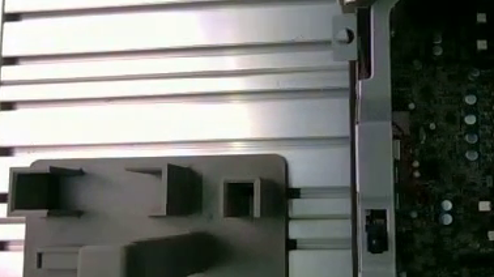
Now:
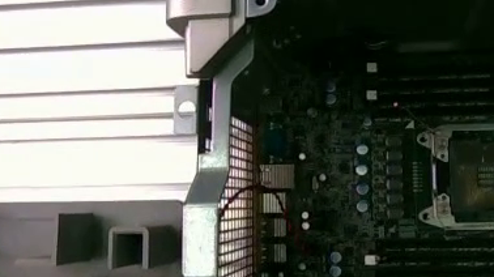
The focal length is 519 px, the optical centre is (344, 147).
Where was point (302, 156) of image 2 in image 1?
[412, 105]
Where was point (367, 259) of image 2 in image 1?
[481, 205]
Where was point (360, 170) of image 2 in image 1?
[468, 120]
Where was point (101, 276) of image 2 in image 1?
[201, 229]
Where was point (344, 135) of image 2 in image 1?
[449, 86]
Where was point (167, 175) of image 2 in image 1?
[265, 130]
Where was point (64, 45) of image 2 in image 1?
[157, 2]
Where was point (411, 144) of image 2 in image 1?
out of view
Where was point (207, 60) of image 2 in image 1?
out of view
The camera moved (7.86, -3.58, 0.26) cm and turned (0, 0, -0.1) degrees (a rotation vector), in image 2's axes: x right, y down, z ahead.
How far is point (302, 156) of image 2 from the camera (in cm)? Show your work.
In image 1: (412, 105)
Lens distortion: small
Without the rotation = (412, 105) rotated by (0, 0, 0.1) degrees = (412, 105)
Disparity in x = 412 - 302 = 110 px
Pixels from centre = 412 - 344 = 68 px
Depth = (focal length · move right - pixels from centre · move ahead) / disparity = (519 · 7.86 - 68 · 0.26) / 110 = (4079.34 - 17.68) / 110 = 4061.66 / 110 = 36.9 cm
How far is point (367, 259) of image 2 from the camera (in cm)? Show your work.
In image 1: (481, 205)
Lens distortion: small
Without the rotation = (481, 205) rotated by (0, 0, 0.1) degrees = (481, 205)
Disparity in x = 481 - 367 = 114 px
Pixels from centre = 481 - 344 = 137 px
Depth = (focal length · move right - pixels from centre · move ahead) / disparity = (519 · 7.86 - 137 · 0.26) / 114 = (4079.34 - 35.62) / 114 = 4043.72 / 114 = 35.5 cm
